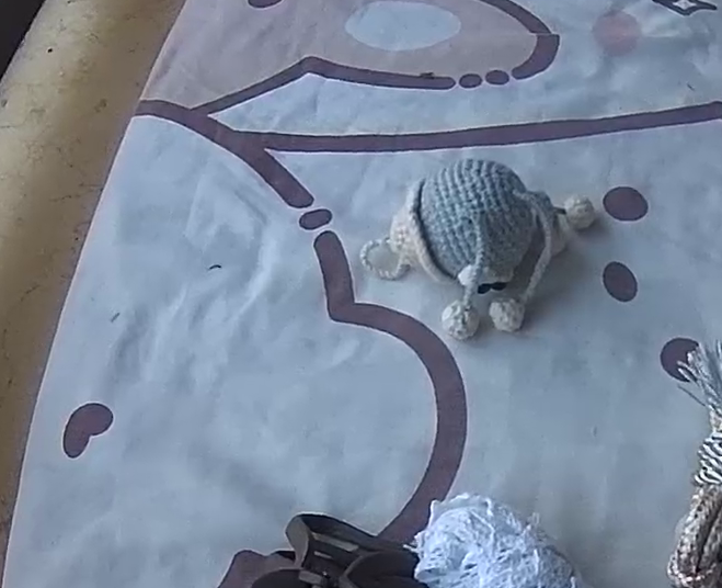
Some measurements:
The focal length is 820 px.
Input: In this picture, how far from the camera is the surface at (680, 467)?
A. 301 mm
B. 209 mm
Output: A. 301 mm
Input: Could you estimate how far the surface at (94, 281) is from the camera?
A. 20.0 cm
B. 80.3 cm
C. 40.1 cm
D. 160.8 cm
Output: C. 40.1 cm
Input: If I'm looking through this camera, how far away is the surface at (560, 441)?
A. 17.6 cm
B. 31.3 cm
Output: B. 31.3 cm
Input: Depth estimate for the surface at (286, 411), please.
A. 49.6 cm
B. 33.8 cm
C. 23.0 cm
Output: B. 33.8 cm
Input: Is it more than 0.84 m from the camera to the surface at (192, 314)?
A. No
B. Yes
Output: A. No
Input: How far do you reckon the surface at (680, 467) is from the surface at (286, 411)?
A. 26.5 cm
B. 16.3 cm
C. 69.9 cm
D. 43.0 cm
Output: B. 16.3 cm
